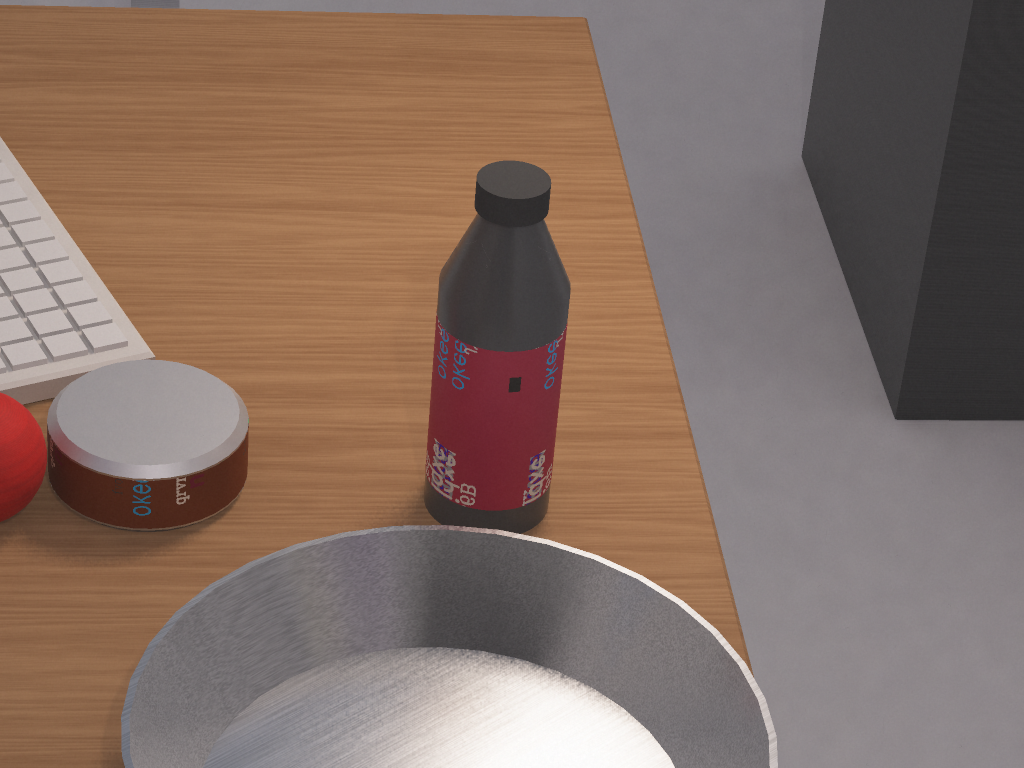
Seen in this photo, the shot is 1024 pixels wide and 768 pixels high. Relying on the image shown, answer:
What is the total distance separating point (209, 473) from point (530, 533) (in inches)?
5.48

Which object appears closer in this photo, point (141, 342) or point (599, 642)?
point (599, 642)

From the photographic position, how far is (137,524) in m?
1.172

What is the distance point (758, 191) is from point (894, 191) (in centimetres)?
31.2

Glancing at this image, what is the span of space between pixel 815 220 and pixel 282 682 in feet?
5.326

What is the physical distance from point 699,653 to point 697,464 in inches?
7.03

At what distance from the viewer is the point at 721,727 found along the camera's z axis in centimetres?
106.4

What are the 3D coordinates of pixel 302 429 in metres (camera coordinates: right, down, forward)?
(-0.093, 0.020, 1.248)

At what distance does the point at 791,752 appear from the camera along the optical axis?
2039mm

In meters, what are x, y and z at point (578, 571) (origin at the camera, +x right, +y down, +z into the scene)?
(0.026, 0.074, 1.116)

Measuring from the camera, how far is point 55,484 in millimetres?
1187

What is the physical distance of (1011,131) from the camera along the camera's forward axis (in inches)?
88.03

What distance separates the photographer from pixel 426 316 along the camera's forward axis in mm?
1330

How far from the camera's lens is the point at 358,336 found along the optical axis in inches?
51.65

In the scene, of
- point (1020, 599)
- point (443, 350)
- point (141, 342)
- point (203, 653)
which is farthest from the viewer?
point (1020, 599)

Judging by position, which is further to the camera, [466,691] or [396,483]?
[396,483]

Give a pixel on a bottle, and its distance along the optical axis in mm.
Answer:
(498,359), 1141 mm

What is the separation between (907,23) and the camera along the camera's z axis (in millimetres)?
2356
